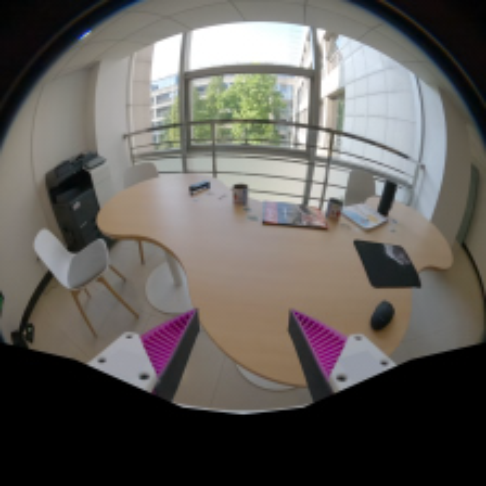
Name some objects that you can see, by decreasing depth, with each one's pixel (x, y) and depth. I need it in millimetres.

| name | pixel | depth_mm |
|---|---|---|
| white chair | [139, 172] | 1525 |
| white chair | [361, 185] | 1459 |
| mug | [239, 192] | 846 |
| magazine | [278, 213] | 816 |
| magazine | [367, 218] | 807 |
| black cylindrical speaker | [389, 189] | 792 |
| mug | [335, 207] | 750 |
| black mouse pad | [385, 265] | 549 |
| black computer mouse | [382, 315] | 357 |

